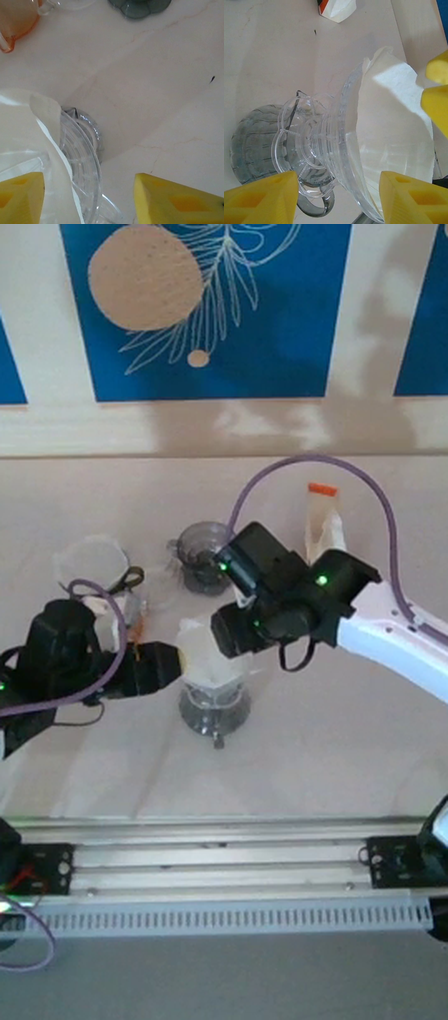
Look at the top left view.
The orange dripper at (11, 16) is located 23.7 centimeters from the end effector's fingertips.
